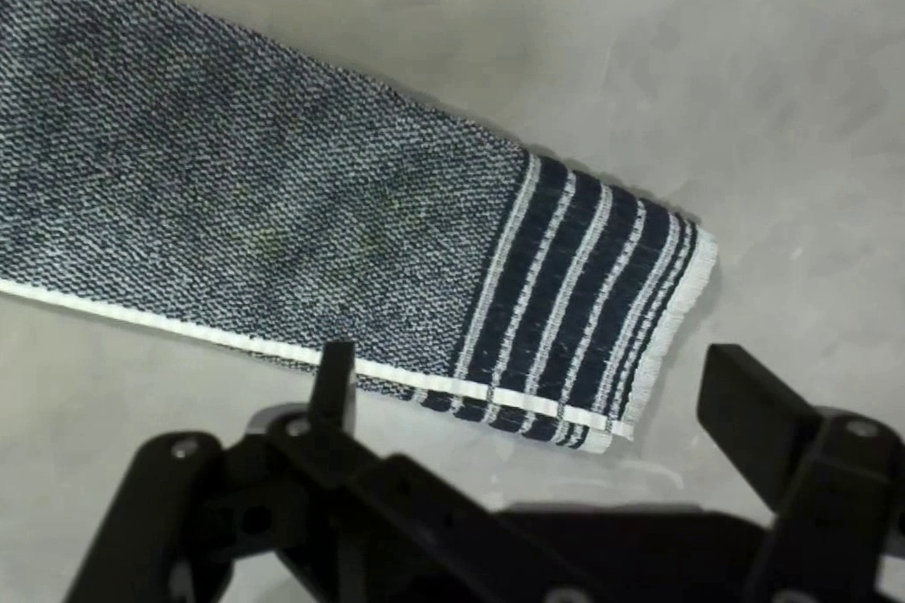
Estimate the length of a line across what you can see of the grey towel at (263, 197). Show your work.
True size ≈ 13.7 cm
Edge pixels: (223, 343), (302, 56)
Size in pixels = sqrt((302 - 223)^2 + (343 - 56)^2) = 298 px
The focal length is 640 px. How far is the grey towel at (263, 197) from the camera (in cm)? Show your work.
Depth = focal length * true size / size in pixels = 640 * 13.7 / 298 = 29.4 cm
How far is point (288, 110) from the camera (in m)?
0.283
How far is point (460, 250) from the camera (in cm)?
30.9
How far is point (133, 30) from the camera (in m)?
0.267
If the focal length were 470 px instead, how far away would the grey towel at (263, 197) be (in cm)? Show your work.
Depth = focal length * true size / size in pixels = 470 * 13.7 / 298 = 21.6 cm
